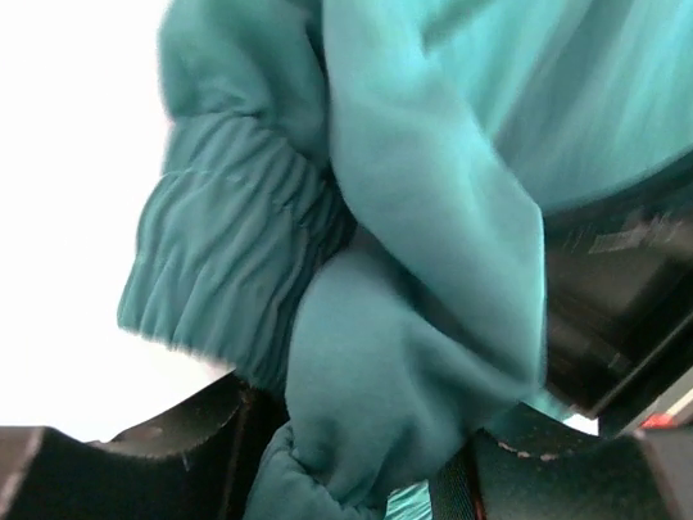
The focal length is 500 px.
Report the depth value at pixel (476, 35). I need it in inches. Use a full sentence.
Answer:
Pixel (476, 35) sits 4.3 in from the camera.
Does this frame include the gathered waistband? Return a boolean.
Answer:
true
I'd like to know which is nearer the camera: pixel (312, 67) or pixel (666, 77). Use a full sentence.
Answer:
Comparing how far pixel (312, 67) and pixel (666, 77) are from the camera, the nearer is pixel (312, 67).
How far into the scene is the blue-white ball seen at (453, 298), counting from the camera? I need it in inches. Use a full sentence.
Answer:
I can't see the blue-white ball here.
